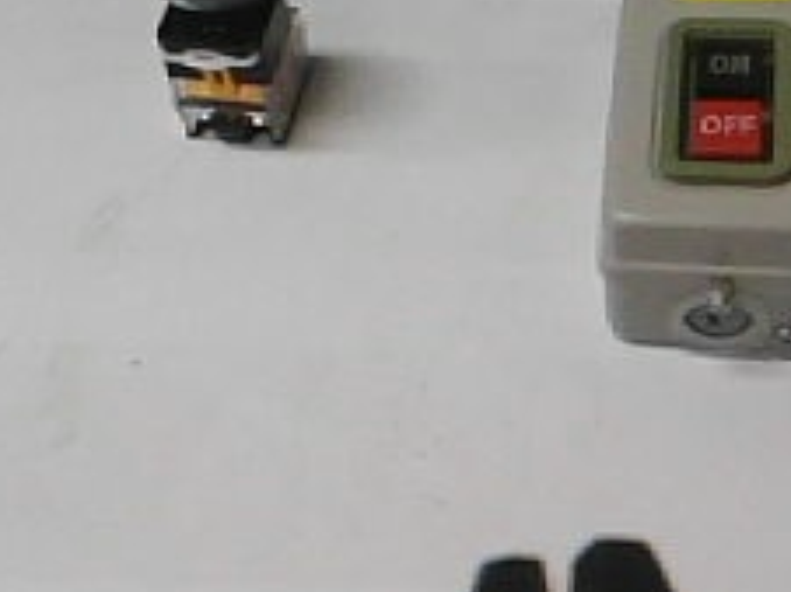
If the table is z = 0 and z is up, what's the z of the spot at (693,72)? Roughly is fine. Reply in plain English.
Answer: Its height is 52 millimetres.
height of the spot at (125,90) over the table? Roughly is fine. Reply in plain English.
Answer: It's 0 millimetres up.
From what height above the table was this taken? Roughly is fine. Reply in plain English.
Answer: The camera is at 349 millimetres.
